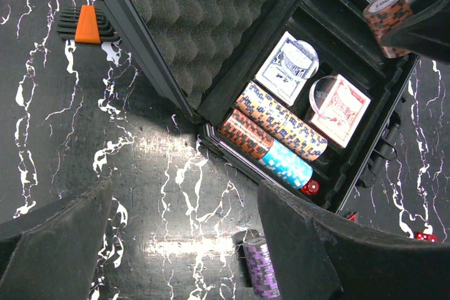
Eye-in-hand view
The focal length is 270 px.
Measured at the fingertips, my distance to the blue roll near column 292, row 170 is 24 cm.
